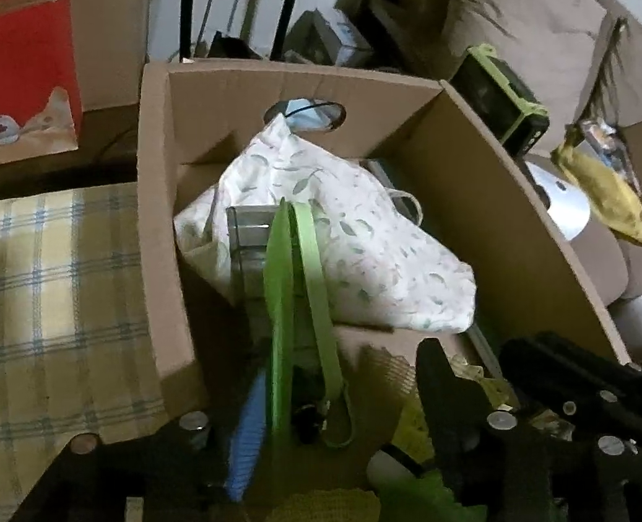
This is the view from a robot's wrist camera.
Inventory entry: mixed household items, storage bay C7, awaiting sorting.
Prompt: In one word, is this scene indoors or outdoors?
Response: Indoors

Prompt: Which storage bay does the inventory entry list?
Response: The entry lists storage bay C7.

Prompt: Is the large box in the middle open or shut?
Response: Open at the top

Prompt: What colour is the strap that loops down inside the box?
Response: Bright green

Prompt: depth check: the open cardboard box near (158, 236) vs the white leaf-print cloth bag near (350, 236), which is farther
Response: Farther: the white leaf-print cloth bag

